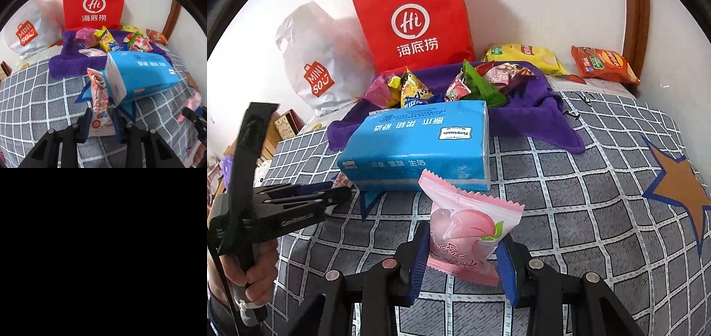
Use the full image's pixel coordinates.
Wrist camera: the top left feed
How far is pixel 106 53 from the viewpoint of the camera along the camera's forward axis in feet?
0.65

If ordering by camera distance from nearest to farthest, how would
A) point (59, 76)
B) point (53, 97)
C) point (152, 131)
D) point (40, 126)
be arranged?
point (152, 131), point (40, 126), point (53, 97), point (59, 76)

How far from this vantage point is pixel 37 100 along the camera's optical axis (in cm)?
12.3

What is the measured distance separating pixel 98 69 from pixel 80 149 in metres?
0.15

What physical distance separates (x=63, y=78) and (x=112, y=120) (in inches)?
5.20

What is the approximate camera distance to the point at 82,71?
0.526 feet

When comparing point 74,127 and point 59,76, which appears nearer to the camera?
point 74,127

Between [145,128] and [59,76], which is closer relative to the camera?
[145,128]

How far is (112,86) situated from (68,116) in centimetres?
9.2

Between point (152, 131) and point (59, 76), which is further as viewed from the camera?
point (59, 76)

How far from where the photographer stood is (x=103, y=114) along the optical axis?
4.38 inches

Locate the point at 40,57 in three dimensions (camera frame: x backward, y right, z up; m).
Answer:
(-0.212, -0.224, 0.101)

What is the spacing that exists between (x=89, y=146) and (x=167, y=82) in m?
0.17

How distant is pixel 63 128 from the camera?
0.11 meters

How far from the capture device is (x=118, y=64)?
0.12 metres

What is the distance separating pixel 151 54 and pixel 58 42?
1.099ft

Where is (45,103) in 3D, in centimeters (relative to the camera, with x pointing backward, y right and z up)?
(-12.6, -11.3, -3.5)

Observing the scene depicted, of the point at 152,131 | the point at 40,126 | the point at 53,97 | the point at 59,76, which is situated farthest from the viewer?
the point at 59,76

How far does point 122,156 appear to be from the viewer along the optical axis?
0.08 meters

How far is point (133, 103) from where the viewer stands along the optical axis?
143mm

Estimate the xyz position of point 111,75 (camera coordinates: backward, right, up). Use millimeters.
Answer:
(-139, 13, 14)

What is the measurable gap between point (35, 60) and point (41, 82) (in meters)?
0.14

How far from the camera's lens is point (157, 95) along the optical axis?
15.6 centimetres
